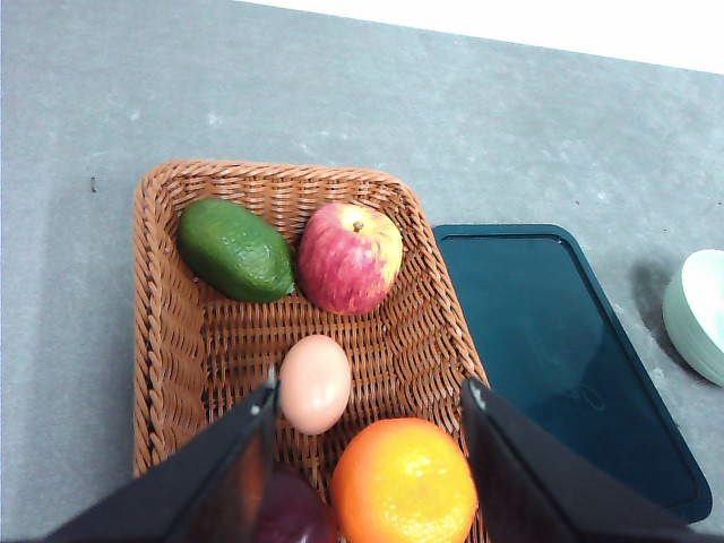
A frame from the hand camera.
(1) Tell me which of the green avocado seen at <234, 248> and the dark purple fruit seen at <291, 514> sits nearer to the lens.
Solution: dark purple fruit
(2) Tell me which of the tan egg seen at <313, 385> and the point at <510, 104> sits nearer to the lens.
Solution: tan egg seen at <313, 385>
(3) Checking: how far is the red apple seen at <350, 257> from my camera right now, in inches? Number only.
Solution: 12.8
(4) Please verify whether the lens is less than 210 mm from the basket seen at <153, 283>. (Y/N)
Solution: N
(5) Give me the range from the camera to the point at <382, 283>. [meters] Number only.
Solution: 0.341
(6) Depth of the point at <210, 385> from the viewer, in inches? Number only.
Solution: 12.6
